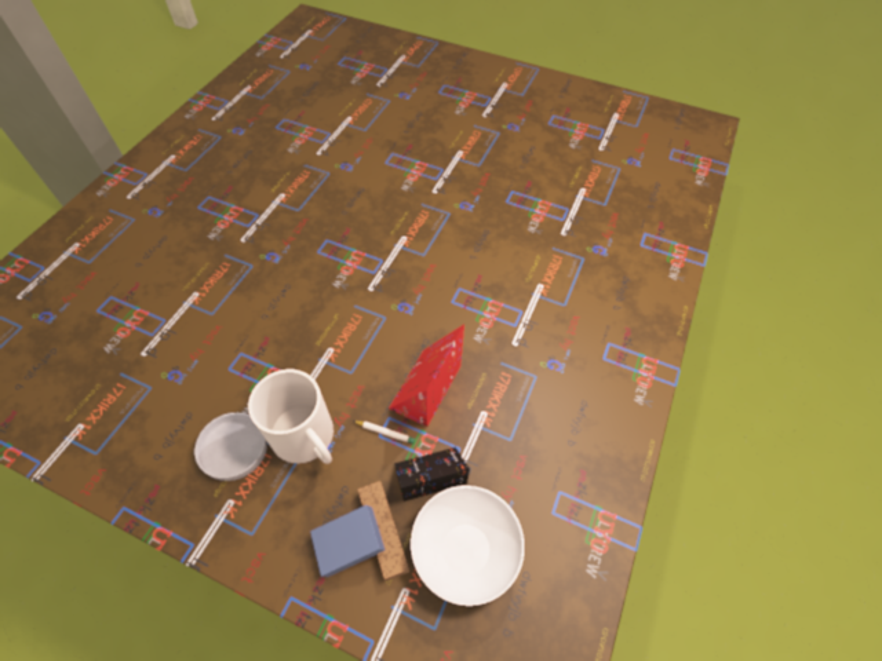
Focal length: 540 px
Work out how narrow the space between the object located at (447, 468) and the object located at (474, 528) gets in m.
about 0.012 m
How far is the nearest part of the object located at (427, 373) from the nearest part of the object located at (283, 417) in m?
about 0.084 m
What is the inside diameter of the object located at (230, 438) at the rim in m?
about 0.090 m
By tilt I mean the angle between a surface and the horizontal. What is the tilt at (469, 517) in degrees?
about 37 degrees
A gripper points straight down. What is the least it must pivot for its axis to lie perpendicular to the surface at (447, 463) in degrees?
about 49 degrees
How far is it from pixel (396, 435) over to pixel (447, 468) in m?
about 0.102 m
